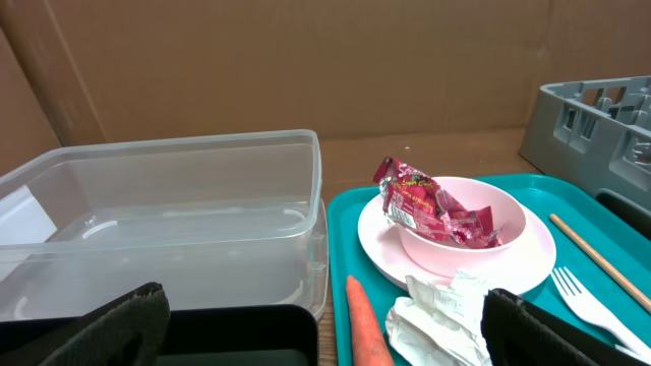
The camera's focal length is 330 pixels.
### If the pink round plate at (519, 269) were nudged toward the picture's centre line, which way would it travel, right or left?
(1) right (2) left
(2) left

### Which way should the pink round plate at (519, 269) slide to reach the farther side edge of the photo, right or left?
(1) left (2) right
(1) left

